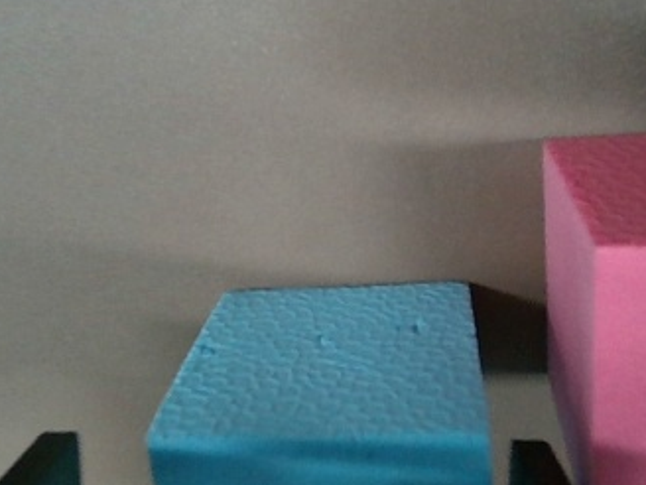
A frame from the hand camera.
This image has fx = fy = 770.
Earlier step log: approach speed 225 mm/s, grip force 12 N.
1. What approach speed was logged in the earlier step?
225 mm/s
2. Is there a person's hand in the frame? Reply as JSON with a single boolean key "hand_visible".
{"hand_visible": false}
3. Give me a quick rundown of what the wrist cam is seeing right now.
Two foam-looking blocks with textured tops sit on a plain greyish surface, a blue one at the bottom centre and a pink one cut off by the right edge. Dark gripper fingertips poke in at the bottom, one on either side of the blue block.
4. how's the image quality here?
A bit soft and grainy, dim lighting
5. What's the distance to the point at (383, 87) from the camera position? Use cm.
17 centimeters, roughly.
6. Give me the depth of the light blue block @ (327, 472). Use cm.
Estimated at 13 centimeters.
